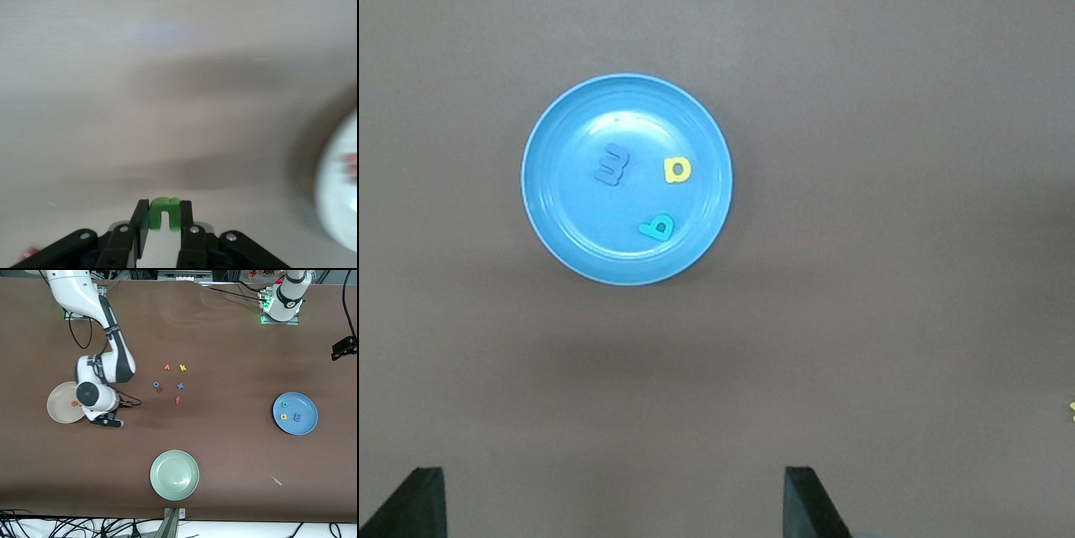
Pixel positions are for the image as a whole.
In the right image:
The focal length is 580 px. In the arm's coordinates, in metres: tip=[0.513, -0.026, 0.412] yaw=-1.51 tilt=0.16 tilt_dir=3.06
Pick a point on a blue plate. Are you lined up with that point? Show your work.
Blue plate: pixel (575, 217)
Where the gripper would land: (651, 221)
Gap right in the image ~ -0.073 m
Gap up in the image ~ 0.005 m
Image right, in the arm's axes = (cos(yaw), sin(yaw)) = (cos(-1.51), sin(-1.51)) = (0.061, -0.998)
Image up, in the arm's axes = (-sin(yaw), cos(yaw)) = (0.998, 0.061)
Move = gap right * image right + gap up * image up = -0.073 * (0.061, -0.998) + 0.005 * (0.998, 0.061) = (0.001, 0.073) m
Goal = tip + move = (0.513, -0.026) + (0.001, 0.073) = (0.514, 0.047) m
Length of the move = sqrt(0.001**2 + 0.073**2) = 0.073 m
Lined up (within 0.02 m)? 0.073 >= 0.02, so no
